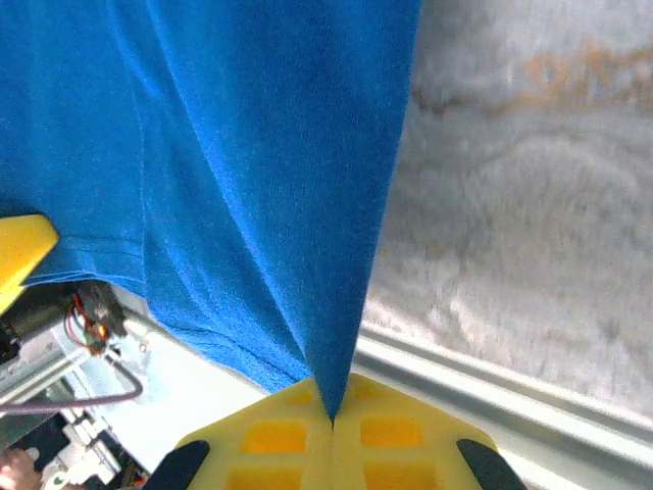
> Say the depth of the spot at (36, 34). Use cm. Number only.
16.6
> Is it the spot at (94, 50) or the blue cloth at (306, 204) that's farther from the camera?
spot at (94, 50)
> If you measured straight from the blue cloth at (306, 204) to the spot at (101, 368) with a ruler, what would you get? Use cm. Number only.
59.6
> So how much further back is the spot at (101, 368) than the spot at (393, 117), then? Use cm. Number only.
47.5
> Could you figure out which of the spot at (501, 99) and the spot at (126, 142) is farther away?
spot at (126, 142)
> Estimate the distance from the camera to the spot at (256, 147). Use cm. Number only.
10.9
